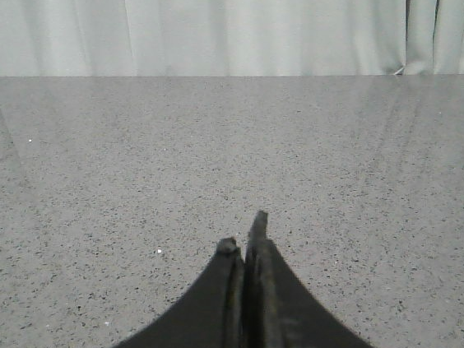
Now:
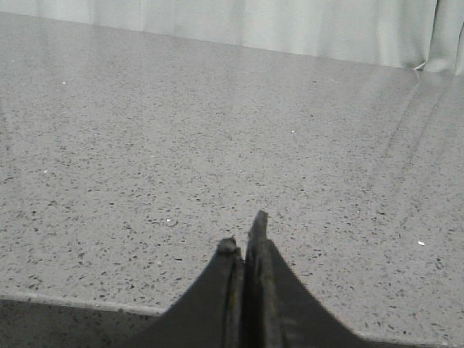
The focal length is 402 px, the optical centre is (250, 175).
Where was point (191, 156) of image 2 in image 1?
[194, 224]
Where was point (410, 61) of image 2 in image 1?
[389, 67]
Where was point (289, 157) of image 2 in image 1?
[277, 209]
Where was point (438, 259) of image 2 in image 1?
[401, 300]
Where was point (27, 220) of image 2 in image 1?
[74, 315]
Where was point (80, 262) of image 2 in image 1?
hidden
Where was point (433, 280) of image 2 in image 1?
[396, 322]
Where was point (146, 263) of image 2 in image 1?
hidden
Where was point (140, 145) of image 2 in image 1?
[151, 219]
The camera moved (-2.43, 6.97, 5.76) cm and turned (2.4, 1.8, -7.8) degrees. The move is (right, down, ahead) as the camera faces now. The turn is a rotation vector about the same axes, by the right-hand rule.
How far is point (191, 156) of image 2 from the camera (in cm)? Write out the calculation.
In image 1: (194, 224)
Lens distortion: small
With the camera's turn undone = (194, 224) rotated by (-2.4, -1.8, 7.8) degrees = (173, 232)
Parallax in y = 232 − 156 = 76 px
Pixels from centre = 232 − 175 = 57 px
Depth = (focal length × move down − pixels from centre × move ahead) / parallax = (402 × 6.97 − 57 × 5.76) / 76 = (2801.94 − 328.32) / 76 = 2473.62 / 76 = 32.5 cm
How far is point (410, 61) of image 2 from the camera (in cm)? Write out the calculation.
In image 1: (389, 67)
Lens distortion: small
With the camera's turn undone = (389, 67) rotated by (-2.4, -1.8, 7.8) degrees = (386, 104)
Parallax in y = 104 − 61 = 43 px
Pixels from centre = 104 − 175 = -71 px
Depth = (focal length × move down − pixels from centre × move ahead) / parallax = (402 × 6.97 − (-71) × 5.76) / 43 = (2801.94 − (-408.96)) / 43 = 3210.9 / 43 = 74.7 cm
